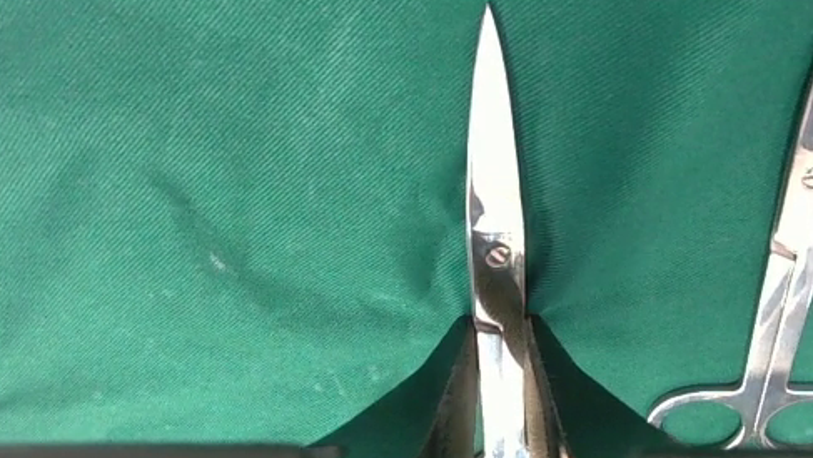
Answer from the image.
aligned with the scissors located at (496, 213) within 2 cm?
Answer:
No
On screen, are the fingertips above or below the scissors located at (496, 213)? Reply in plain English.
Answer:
The fingertips appear below the scissors located at (496, 213) in the image.
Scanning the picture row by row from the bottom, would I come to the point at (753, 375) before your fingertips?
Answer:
Yes.
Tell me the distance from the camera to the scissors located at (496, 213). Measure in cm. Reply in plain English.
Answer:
Its depth is about 12.6 cm.
